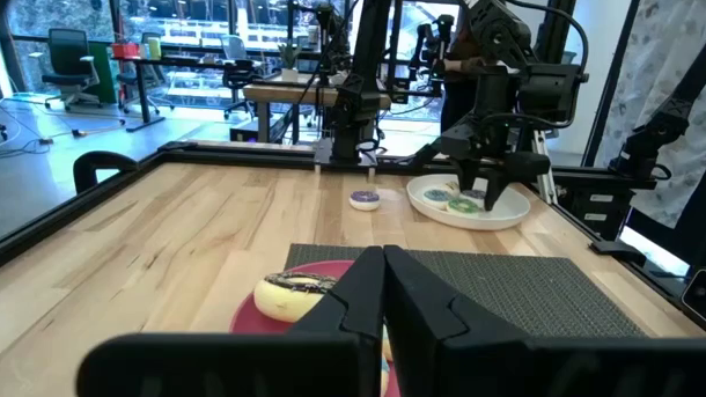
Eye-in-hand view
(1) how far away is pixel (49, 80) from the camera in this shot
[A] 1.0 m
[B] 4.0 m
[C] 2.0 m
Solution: [B]
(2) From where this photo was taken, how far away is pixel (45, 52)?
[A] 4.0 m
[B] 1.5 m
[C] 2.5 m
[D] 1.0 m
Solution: [A]
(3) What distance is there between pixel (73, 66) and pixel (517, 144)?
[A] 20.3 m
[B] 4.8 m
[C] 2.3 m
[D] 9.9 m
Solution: [B]
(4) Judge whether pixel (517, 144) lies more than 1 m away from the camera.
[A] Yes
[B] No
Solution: [B]
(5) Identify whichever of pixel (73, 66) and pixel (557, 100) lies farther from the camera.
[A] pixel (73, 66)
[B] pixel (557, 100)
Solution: [A]
